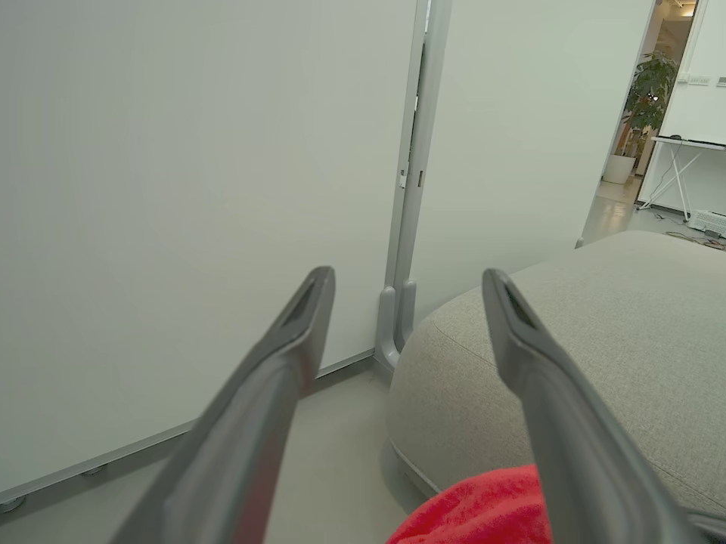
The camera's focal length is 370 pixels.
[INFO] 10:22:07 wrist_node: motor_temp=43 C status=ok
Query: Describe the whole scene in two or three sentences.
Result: Two grey gripper fingers reach into an indoor space with a smooth grey floor and large white panels in grey frames. A rounded, light grey upholstered piece of furniture is on the right, with something red and fuzzy at the bottom of the view. In the background on the right there is a leafy plant in a white pot and a white table.
Query: What's farther from the viewpoint: the surface at column 305, row 255 or the surface at column 631, row 316?
Result: The surface at column 305, row 255.
Query: Let me know how far beyond the surface at column 671, row 397 the surface at column 666, row 146 sits along the viewing direction.
Result: Approximately 2908 millimeters.
Query: From the camera's viewpoint, is the surface at column 389, row 378 closer in than the seat at pixel column 631, row 339? Write 1 for yes and 0 for no.
Result: 0
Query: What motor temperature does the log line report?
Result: 43 C
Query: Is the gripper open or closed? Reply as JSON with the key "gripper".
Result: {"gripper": "open"}
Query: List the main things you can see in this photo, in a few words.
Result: Gripper fingers, white panels, upholstered seat, red cloth, potted plant, white table
